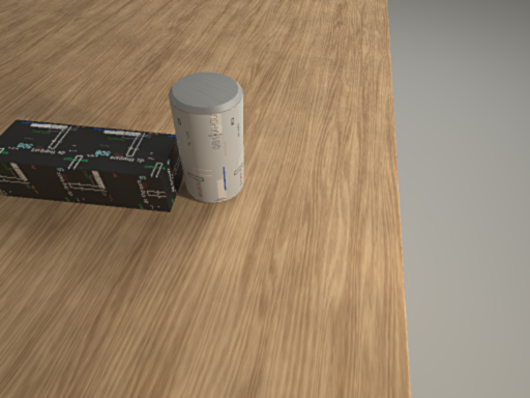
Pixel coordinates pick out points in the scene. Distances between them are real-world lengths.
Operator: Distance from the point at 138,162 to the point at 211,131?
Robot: 9 centimetres
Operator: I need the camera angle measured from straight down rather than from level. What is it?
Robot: 41 deg
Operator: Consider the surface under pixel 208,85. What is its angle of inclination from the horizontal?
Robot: 0 deg
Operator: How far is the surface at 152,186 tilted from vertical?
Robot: 0 deg
